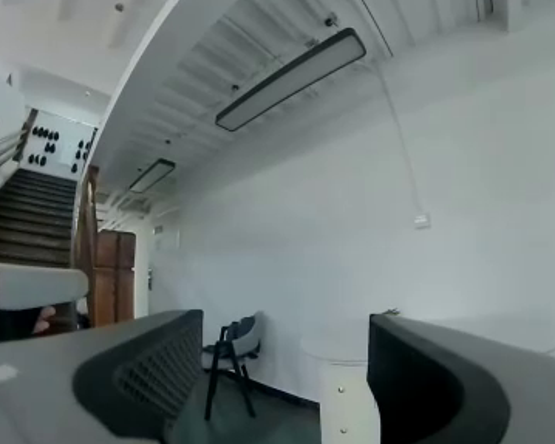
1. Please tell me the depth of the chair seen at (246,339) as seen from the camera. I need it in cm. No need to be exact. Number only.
160
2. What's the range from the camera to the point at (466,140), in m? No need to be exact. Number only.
1.05
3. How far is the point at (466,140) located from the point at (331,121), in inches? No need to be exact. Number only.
38
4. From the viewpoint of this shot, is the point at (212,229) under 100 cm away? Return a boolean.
False
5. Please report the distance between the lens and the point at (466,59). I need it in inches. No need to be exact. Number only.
40
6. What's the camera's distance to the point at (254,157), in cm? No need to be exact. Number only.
225
